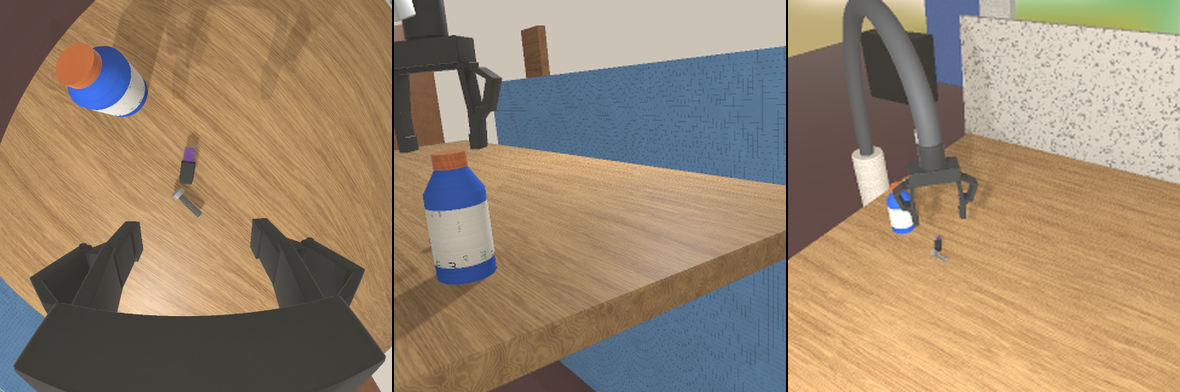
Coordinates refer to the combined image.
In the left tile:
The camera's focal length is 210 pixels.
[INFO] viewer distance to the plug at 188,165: 214mm.
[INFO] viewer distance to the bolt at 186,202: 228mm.
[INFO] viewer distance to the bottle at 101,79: 117mm.
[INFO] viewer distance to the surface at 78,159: 223mm.
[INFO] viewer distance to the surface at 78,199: 236mm.
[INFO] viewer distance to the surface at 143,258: 259mm.
